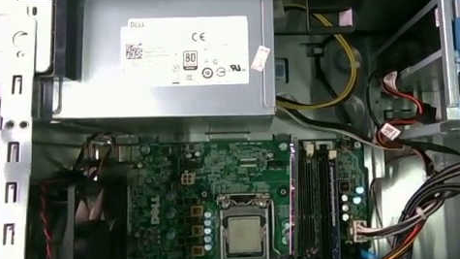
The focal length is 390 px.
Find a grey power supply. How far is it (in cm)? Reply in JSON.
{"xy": [168, 52], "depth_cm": 23.4}
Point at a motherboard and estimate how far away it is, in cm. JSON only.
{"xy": [188, 175], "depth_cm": 35.8}
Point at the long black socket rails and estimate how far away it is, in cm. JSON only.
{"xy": [315, 204], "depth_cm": 36.2}
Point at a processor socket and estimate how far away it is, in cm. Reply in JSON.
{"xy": [240, 235], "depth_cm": 35.6}
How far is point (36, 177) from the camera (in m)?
0.218
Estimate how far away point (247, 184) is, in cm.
36.8
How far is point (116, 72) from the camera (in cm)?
23.2
